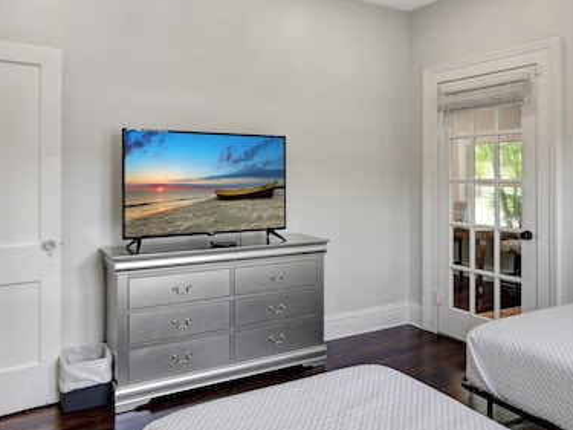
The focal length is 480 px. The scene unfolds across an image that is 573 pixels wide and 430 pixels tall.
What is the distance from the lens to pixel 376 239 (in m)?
4.19

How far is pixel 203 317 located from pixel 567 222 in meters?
2.44

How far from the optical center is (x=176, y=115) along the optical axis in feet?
10.4

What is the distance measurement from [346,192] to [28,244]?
240 centimetres

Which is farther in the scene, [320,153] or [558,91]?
[320,153]

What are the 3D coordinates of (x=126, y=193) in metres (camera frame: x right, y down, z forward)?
(-0.97, -0.13, 2.84)

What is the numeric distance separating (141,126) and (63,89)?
52cm

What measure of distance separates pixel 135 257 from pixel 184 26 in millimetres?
1621

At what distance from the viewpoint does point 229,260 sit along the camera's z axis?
3.02 metres

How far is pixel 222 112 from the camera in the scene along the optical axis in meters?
3.37

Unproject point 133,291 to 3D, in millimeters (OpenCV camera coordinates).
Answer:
(-876, 432, 2719)

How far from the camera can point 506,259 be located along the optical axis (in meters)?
3.60

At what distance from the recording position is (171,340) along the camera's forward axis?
9.40 feet

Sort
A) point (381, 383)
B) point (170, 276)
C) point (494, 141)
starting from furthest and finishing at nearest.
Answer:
1. point (494, 141)
2. point (170, 276)
3. point (381, 383)

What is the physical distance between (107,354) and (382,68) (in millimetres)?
3111

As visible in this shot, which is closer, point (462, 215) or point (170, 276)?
point (170, 276)

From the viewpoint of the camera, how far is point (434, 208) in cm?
406

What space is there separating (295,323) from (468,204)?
1.68 m

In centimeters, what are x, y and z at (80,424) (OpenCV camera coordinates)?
(-110, 111, 258)

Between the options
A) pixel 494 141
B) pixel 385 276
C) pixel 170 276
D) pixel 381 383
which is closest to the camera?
pixel 381 383

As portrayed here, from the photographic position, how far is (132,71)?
301 cm

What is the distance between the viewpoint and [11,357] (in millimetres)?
2638

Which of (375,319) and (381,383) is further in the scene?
(375,319)
